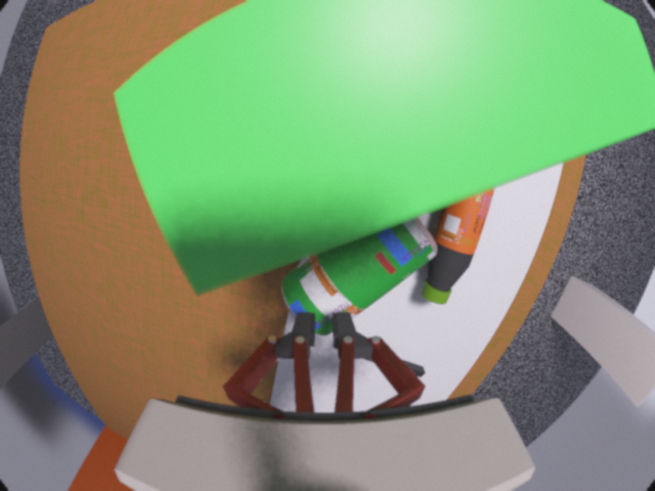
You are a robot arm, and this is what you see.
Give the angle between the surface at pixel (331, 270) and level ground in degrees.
40

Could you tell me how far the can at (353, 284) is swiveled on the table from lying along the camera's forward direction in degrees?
46

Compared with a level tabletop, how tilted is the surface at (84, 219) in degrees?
0

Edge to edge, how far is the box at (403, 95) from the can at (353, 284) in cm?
2.6

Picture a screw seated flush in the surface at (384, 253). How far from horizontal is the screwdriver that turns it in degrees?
75

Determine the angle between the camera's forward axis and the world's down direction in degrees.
19

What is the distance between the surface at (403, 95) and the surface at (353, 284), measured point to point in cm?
15.7

